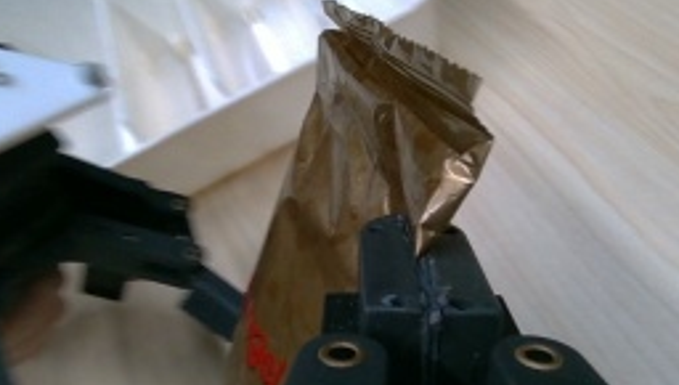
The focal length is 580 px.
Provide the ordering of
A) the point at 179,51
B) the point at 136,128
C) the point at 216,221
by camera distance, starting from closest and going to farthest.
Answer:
the point at 216,221
the point at 136,128
the point at 179,51

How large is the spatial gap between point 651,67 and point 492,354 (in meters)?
0.25

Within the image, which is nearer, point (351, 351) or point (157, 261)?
point (351, 351)

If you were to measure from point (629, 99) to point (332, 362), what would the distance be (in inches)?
9.76

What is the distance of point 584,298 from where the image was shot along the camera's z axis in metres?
0.22

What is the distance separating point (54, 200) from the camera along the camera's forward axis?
0.20m

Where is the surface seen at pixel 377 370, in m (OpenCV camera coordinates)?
(0.005, 0.021, 0.068)

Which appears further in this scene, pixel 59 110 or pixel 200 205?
pixel 200 205

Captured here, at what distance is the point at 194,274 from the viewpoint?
0.21m

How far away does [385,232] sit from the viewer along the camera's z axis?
0.10m

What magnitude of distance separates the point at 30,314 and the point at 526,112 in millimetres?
236

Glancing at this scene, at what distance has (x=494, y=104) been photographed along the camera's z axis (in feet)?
0.95

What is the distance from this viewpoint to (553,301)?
0.22 m

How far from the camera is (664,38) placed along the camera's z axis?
283 millimetres

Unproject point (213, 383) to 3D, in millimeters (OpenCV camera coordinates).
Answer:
(-54, 83, 245)

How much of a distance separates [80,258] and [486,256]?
0.16 meters

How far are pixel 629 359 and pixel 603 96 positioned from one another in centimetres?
13.0

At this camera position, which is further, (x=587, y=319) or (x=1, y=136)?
(x=587, y=319)

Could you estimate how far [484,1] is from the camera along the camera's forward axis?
0.34m

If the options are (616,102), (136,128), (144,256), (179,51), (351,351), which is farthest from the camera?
(179,51)

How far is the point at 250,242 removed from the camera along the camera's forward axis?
0.936ft

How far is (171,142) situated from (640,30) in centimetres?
23.8

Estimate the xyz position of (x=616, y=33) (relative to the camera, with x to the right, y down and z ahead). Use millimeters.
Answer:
(142, -81, 295)
